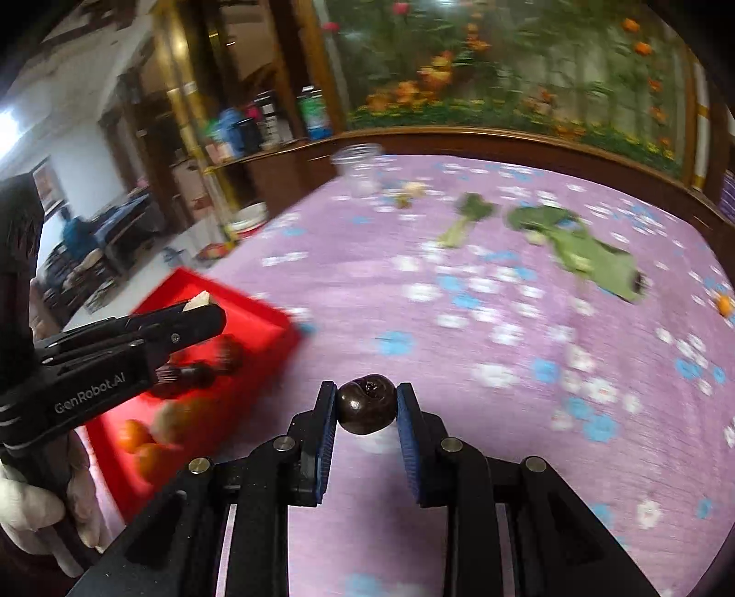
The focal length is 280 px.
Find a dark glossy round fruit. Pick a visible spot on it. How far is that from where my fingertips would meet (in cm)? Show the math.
Where the fingertips would meet: at (365, 394), depth ≈ 12.9 cm
Dark glossy round fruit: at (366, 404), depth ≈ 11.1 cm
Ahead = object depth − fingertip depth = 11.1 − 12.9 = -1.8 cm
Right of the fingertips ≈ 0.0 cm
Down from the fingertips ≈ -0.1 cm
Distance = √(ahead² + right² + down²) = √((-1.8)² + 0.0² + (-0.1)²) = 1.8 cm
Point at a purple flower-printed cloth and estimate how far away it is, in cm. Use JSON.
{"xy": [459, 348], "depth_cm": 21.6}
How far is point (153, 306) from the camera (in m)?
0.305
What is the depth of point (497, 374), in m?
0.192
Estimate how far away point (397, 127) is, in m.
1.100
